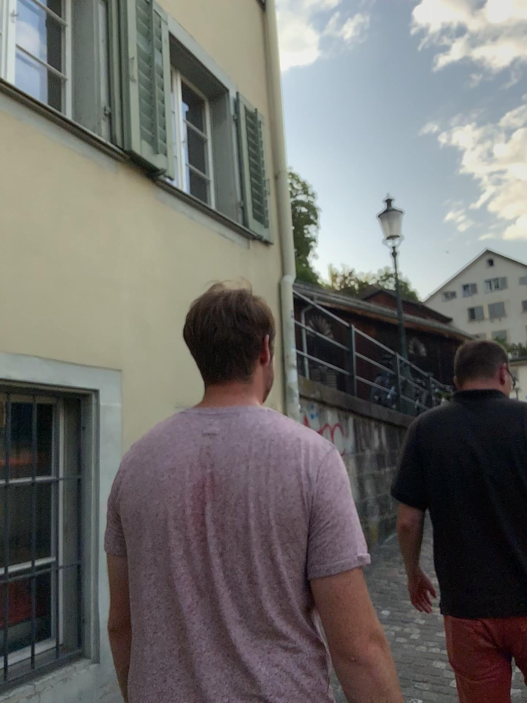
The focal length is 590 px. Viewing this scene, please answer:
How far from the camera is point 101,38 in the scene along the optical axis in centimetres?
348

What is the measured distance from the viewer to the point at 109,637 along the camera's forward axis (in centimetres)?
114

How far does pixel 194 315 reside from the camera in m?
1.18

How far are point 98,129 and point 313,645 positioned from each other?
10.4ft

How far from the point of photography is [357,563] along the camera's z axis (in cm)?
104

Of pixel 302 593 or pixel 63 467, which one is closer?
pixel 302 593

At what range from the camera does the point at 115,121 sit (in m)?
3.44

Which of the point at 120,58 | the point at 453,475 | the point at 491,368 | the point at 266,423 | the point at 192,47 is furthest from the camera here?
the point at 192,47

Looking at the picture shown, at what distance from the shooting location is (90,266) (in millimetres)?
3164

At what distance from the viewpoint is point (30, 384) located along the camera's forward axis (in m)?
2.87

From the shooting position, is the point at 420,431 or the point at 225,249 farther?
the point at 225,249

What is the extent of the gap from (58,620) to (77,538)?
0.39 meters

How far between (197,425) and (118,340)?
7.56ft

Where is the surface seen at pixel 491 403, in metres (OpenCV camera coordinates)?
(0.73, 0.17, 1.90)

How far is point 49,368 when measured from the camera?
2787 millimetres

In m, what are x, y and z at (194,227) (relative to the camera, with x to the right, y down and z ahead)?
(-0.49, -0.85, 4.16)

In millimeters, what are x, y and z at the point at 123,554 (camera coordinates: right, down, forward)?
(-255, 372, 1072)

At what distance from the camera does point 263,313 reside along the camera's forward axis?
1246 millimetres

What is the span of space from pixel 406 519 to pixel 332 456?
995 mm

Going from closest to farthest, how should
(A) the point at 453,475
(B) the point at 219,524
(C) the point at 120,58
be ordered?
(B) the point at 219,524 → (A) the point at 453,475 → (C) the point at 120,58

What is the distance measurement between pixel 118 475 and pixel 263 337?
0.40m

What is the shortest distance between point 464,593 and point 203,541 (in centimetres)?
108

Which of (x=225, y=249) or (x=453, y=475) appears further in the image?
(x=225, y=249)
